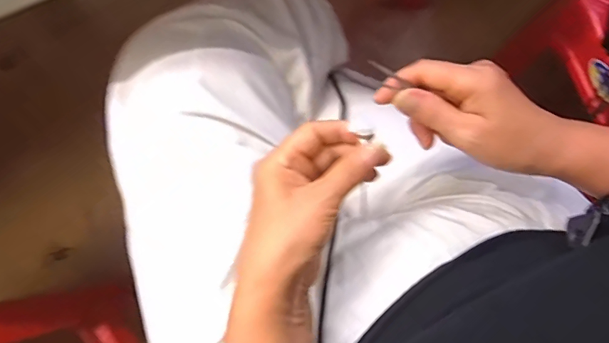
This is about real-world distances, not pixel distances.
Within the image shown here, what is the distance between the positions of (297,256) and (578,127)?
0.218m

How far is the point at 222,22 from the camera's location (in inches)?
16.52

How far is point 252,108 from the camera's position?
1.365 feet

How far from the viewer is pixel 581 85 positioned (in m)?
0.579

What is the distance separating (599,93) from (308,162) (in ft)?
1.485

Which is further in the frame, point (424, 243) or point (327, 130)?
point (424, 243)

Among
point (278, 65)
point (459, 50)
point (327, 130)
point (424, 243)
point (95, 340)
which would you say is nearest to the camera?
point (327, 130)

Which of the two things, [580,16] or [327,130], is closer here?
[327,130]

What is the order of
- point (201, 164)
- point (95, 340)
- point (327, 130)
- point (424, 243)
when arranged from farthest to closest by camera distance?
point (95, 340) → point (201, 164) → point (424, 243) → point (327, 130)

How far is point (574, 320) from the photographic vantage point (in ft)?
0.770

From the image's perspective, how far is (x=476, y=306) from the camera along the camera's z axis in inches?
10.35

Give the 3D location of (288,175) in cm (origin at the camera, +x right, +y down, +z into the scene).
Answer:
(-0.9, 0.2, 30.9)

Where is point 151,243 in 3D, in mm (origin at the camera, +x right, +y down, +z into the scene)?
(-135, 65, 433)

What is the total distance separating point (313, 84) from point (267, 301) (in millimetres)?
252

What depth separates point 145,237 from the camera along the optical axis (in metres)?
0.430

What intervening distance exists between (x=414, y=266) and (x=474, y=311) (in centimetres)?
10.2

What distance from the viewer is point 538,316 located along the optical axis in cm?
24.4

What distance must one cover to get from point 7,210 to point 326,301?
1154 millimetres

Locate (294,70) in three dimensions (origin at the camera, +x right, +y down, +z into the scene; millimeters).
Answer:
(-8, -100, 461)

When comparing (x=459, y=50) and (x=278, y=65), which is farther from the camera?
(x=459, y=50)

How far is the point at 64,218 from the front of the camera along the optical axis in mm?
1346

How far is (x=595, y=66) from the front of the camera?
21.52 inches

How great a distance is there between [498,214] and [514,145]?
97mm
